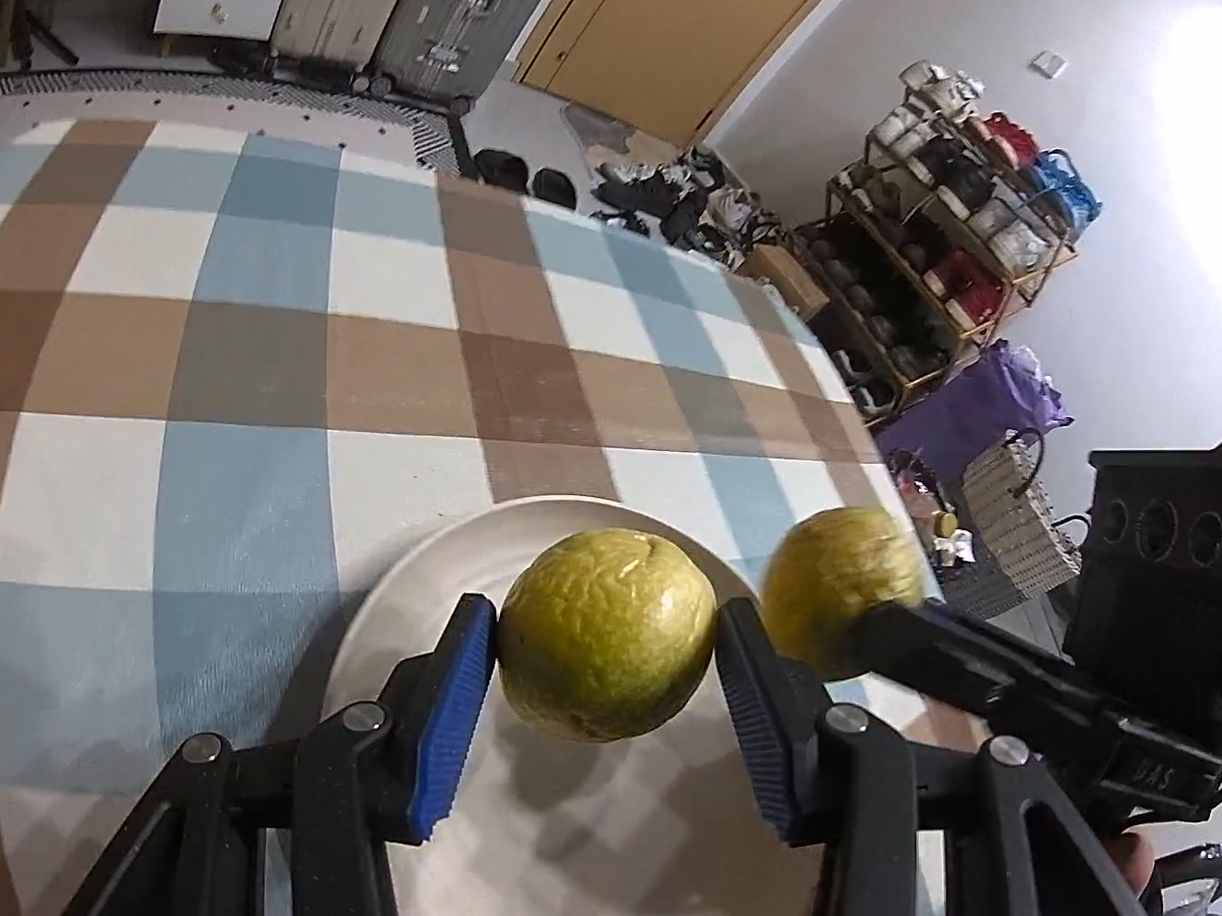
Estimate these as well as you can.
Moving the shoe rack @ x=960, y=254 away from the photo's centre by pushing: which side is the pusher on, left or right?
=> Left.
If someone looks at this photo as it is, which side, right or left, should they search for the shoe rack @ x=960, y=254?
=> Right.
